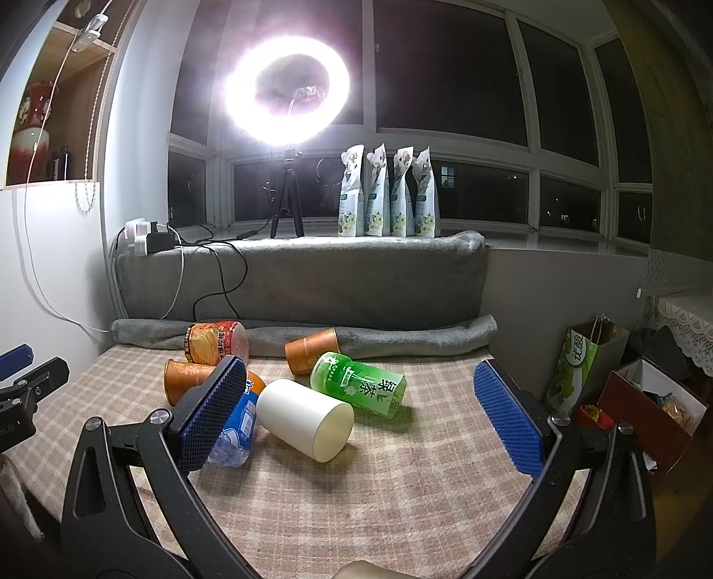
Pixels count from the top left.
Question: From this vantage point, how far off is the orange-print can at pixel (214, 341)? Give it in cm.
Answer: That's 37.7cm.

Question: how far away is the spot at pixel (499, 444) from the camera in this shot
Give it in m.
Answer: It's about 0.248m away.

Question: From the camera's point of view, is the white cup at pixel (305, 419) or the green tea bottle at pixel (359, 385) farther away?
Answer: My answer is the green tea bottle.

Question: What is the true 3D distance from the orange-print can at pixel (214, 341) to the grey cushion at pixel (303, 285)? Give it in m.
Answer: Roughly 0.184m in a straight line.

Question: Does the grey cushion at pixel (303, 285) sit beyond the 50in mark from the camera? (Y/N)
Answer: N

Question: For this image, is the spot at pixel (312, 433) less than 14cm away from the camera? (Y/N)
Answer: N

